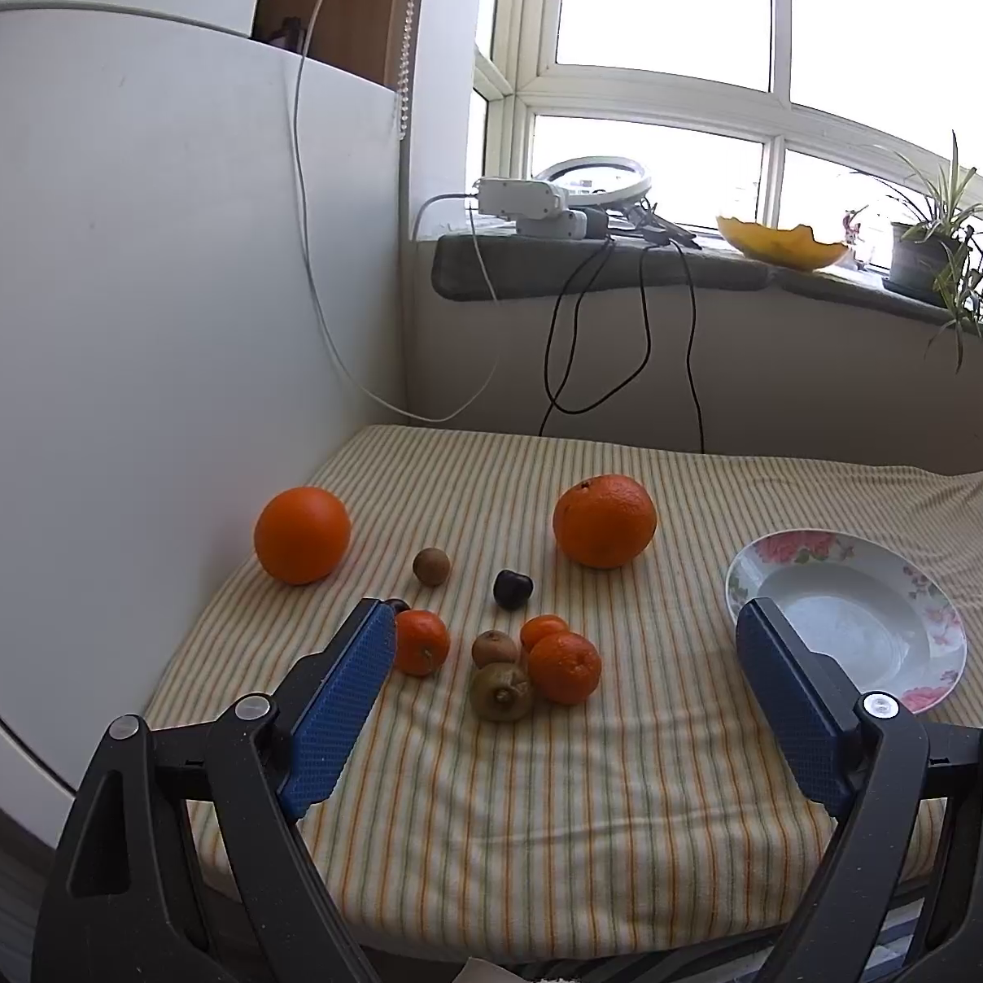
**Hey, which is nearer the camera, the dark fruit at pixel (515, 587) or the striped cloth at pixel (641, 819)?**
The striped cloth is nearer the lens.

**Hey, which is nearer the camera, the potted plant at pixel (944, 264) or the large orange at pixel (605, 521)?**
The large orange is nearer the lens.

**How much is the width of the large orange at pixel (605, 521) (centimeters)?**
Best guess: 7.0 centimeters.

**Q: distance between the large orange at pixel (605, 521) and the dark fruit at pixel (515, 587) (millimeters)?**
I'd say 74 millimeters.

